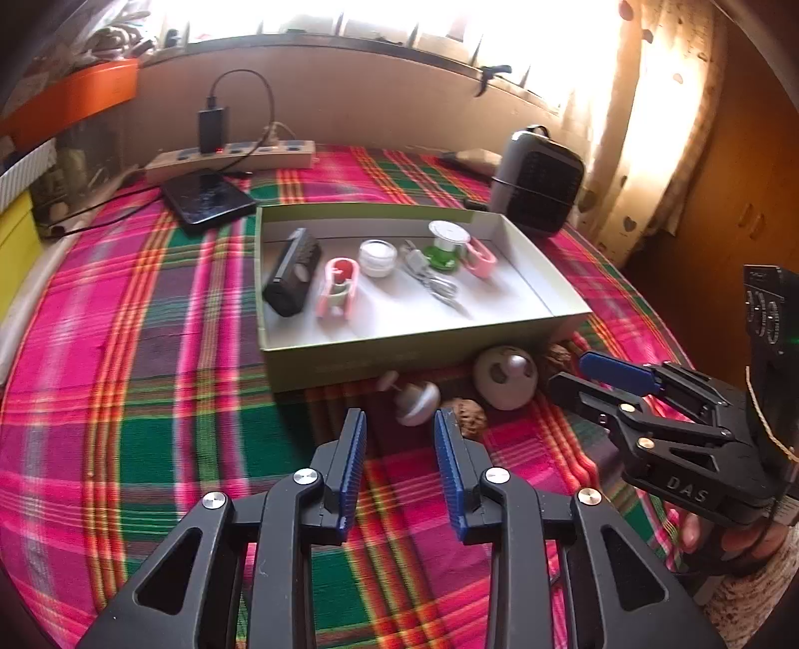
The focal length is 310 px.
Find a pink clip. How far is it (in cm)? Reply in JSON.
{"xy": [342, 271], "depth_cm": 20.8}
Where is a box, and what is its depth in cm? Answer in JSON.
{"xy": [375, 348], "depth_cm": 14.9}
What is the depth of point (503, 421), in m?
0.174
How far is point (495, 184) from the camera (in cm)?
33.0
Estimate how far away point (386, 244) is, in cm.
23.1
